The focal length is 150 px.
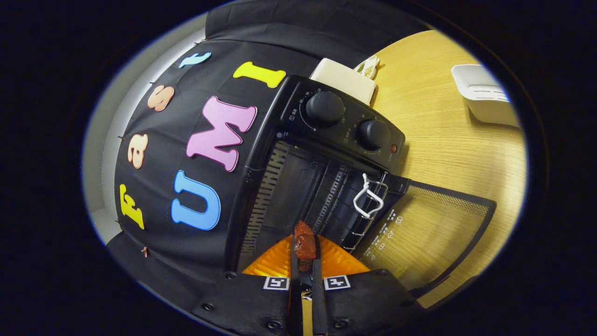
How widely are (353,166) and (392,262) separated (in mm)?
151

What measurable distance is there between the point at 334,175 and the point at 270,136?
180 mm

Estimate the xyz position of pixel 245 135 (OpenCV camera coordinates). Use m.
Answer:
(-0.282, -0.217, 0.688)

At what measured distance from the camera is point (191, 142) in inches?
24.83

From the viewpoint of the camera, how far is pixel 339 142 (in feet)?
0.462

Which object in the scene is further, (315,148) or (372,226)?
(372,226)

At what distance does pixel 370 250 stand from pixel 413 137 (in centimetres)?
20.3

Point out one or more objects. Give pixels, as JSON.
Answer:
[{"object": "white box", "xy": [485, 95]}, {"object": "black toaster oven", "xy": [298, 186]}, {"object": "wire rack", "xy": [368, 205]}, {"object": "wooden desk", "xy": [447, 144]}]

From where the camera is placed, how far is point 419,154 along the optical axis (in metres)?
0.162

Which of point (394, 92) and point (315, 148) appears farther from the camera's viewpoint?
point (394, 92)

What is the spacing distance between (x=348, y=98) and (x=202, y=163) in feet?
2.503

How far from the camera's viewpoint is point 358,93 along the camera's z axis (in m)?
0.279

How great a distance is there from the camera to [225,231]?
2.256 ft

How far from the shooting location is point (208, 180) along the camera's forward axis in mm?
668

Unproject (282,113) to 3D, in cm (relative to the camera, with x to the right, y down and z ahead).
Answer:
(-1.8, -6.2, 12.5)

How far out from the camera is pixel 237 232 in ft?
0.460

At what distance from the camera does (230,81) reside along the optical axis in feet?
2.087
